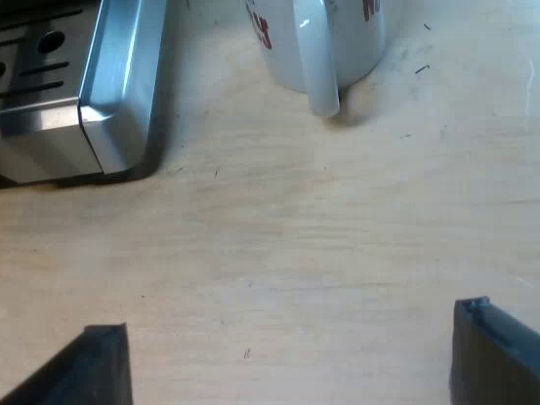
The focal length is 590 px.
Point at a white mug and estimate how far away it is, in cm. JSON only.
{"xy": [321, 24], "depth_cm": 30.2}
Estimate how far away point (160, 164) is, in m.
0.38
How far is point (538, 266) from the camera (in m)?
0.29
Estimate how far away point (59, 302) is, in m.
0.34
